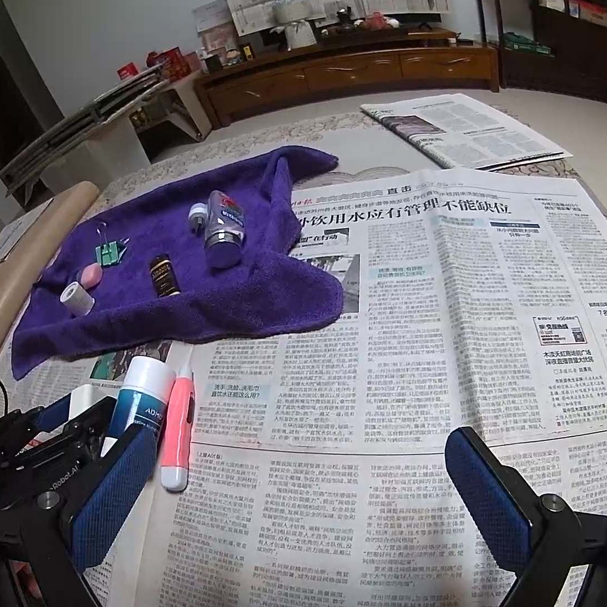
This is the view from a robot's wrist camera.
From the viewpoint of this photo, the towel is 22.8 cm away.
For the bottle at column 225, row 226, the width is 3.4 cm.
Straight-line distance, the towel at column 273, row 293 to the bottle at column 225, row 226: 9.4 cm.
